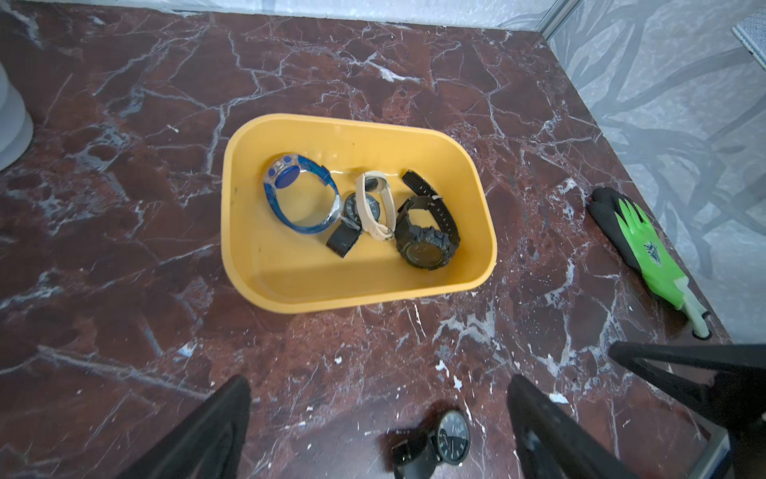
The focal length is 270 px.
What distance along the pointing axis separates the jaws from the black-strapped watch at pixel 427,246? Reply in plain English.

17.4 centimetres forward.

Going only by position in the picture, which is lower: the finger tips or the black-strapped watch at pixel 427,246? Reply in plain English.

The finger tips are lower in the picture.

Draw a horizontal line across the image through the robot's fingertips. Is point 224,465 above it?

No.

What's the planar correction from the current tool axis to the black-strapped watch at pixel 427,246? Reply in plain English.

Go 4.6 centimetres to the right and 4.1 centimetres down.

